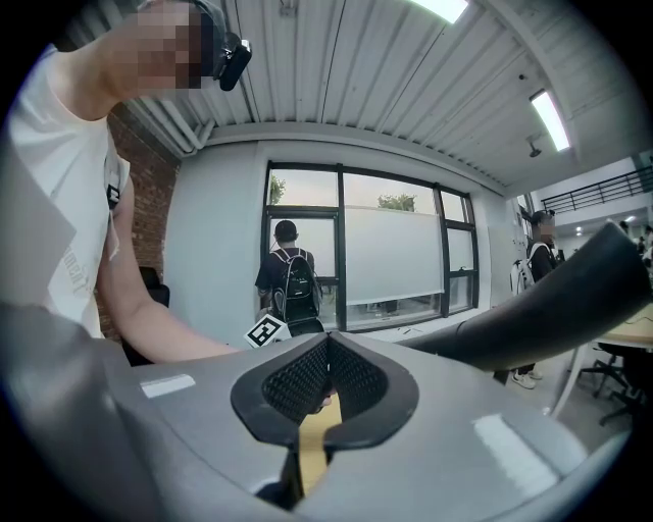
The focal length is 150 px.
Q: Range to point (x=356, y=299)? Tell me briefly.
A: I'd say 1.89 m.
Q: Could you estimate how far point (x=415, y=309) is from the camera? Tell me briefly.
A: Roughly 2.06 m from the viewpoint.
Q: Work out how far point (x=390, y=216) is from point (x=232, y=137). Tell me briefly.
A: About 2.27 m, straight-line.
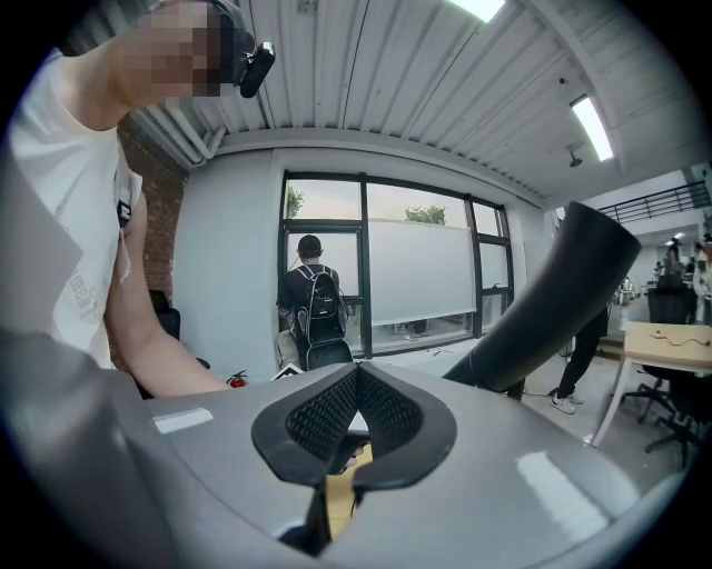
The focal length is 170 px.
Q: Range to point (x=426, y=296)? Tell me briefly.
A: I'd say 2.05 m.
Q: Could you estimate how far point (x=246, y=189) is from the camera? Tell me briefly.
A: Roughly 1.44 m from the viewpoint.
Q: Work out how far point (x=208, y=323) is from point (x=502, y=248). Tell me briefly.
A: About 4.17 m, straight-line.
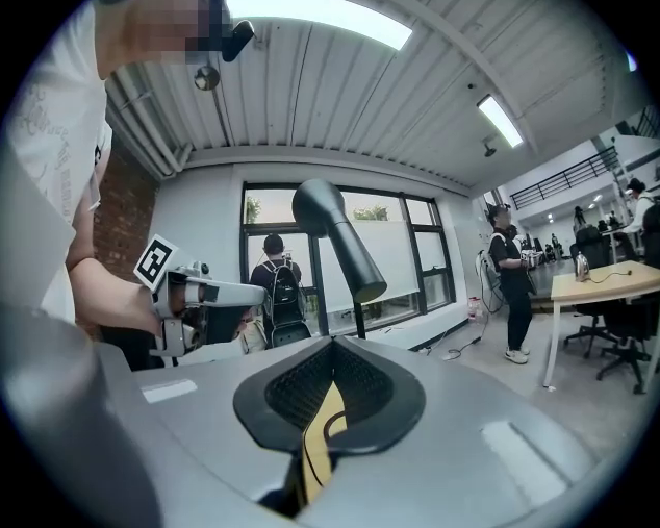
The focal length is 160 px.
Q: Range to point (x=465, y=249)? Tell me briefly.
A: I'd say 2.31 m.
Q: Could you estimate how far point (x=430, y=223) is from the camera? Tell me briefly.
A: Roughly 2.87 m from the viewpoint.
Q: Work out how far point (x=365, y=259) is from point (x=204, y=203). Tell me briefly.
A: About 2.18 m, straight-line.
